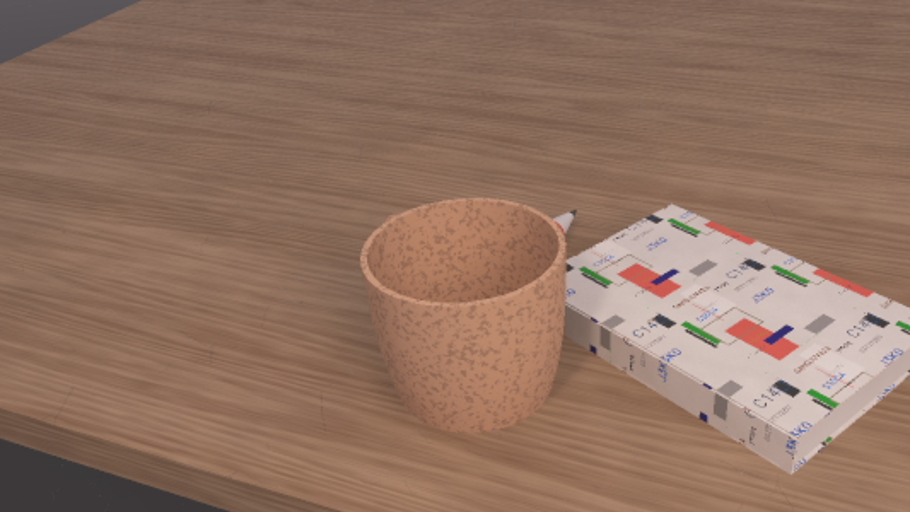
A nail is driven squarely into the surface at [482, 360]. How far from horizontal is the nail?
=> 3 degrees
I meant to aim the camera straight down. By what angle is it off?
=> 58 degrees
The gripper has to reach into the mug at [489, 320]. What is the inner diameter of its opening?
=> 9 cm
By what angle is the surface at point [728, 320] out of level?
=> 0 degrees
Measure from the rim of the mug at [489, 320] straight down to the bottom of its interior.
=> 7 cm
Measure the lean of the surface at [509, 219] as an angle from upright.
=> 0 degrees
